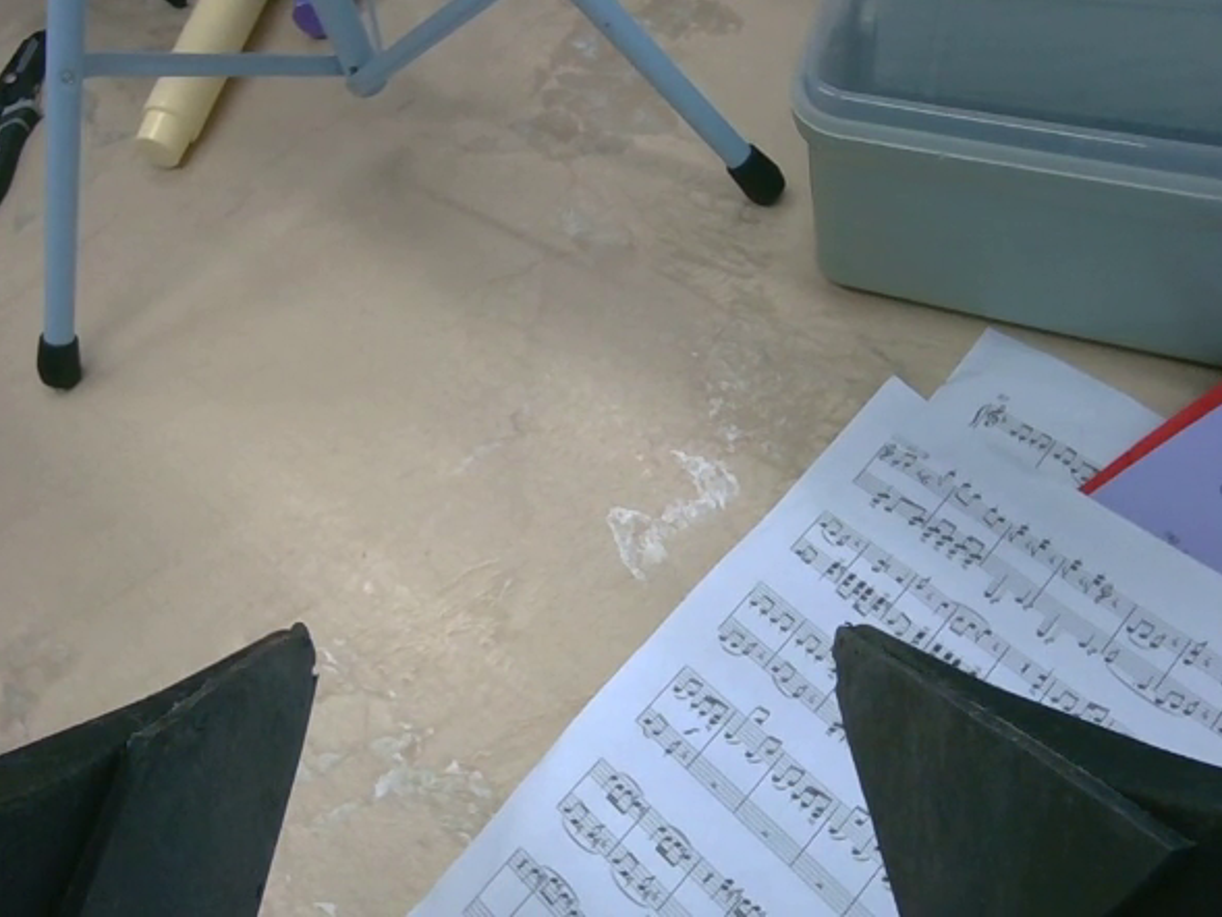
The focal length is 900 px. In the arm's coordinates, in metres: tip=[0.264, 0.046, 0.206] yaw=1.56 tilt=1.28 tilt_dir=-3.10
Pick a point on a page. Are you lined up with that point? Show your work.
Page: at (1057, 420)
Going straight down, the gripper lands at: (666, 817)
Gap right in the image: about 0.165 m
Gap up in the image: about 0.142 m
Image right, in the arm's axes = (cos(yaw), sin(yaw)) = (cos(1.56), sin(1.56)) = (0.011, 1.000)
Image up, in the arm's axes = (-sin(yaw), cos(yaw)) = (-1.000, 0.011)
Move = gap right * image right + gap up * image up = 0.165 * (0.011, 1.000) + 0.142 * (-1.000, 0.011) = (-0.140, 0.167) m
Goal = tip + move = (0.264, 0.046) + (-0.140, 0.167) = (0.124, 0.213) m
Length of the move = sqrt((-0.140)^2 + 0.167^2) = 0.218 m
Lined up (within 0.02 m)? 0.218 >= 0.02, so no
